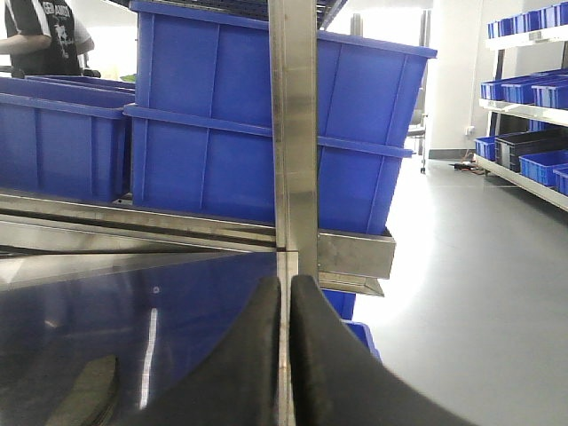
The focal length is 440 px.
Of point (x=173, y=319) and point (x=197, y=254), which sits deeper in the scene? point (x=197, y=254)
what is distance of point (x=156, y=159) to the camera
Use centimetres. 74.6 centimeters
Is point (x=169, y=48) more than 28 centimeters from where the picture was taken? yes
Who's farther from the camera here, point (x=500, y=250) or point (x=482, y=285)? point (x=500, y=250)
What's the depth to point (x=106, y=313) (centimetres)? 49.8 centimeters
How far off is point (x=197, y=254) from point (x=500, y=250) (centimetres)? 262.8 centimeters
